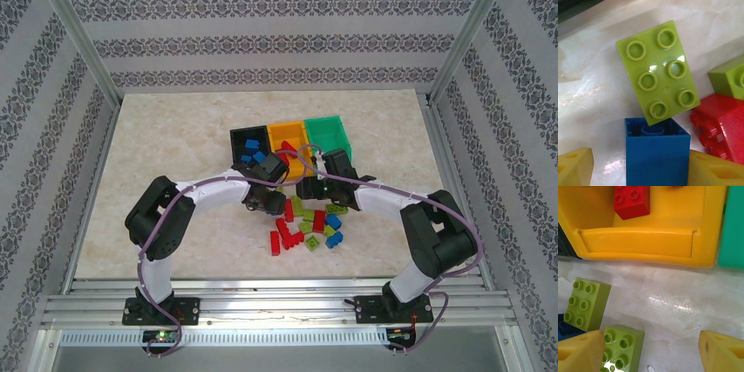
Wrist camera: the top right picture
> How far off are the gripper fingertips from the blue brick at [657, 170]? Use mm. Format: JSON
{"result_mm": 18}
